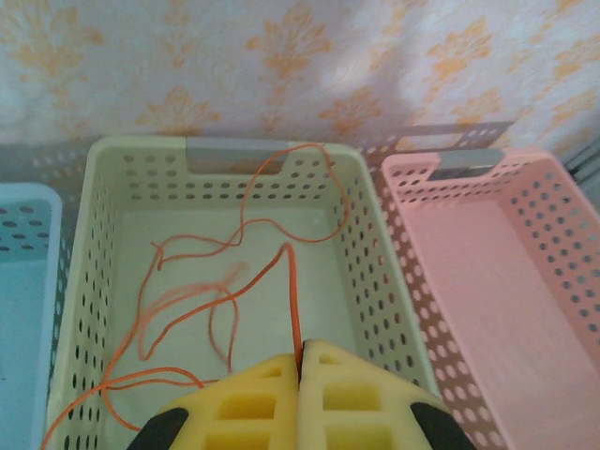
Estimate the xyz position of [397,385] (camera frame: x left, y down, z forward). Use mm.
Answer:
(-18, 29, 66)

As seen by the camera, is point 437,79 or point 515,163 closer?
point 437,79

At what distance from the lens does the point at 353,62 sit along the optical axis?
270 mm

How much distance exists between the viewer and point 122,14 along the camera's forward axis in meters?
0.20

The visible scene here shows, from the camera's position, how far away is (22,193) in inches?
8.86

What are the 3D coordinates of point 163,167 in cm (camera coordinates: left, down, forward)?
(10.2, -4.5, 28.4)

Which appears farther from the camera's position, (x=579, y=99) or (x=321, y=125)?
(x=579, y=99)

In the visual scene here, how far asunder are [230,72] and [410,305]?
19.9 centimetres

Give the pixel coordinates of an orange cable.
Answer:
(292,282)

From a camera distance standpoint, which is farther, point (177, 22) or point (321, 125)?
point (321, 125)

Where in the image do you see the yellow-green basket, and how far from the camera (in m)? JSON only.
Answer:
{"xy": [82, 282], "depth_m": 0.214}

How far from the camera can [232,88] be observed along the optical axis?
25.9cm

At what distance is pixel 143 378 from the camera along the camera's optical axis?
0.26m

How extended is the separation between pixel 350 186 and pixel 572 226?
237 millimetres

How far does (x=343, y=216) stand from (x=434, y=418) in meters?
0.28

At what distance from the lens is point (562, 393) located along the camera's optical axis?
335mm

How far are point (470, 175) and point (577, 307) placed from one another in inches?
6.67

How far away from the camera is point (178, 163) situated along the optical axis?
285 mm

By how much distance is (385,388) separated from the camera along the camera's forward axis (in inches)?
2.56
